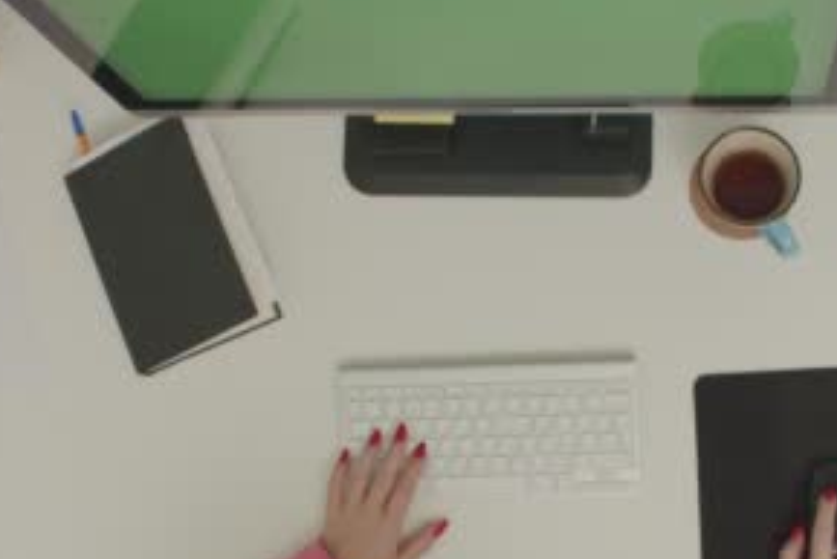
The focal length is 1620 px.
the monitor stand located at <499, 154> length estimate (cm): 28
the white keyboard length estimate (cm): 27
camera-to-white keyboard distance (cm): 148
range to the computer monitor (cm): 124
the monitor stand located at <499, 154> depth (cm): 150
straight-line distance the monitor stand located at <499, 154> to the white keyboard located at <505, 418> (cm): 24
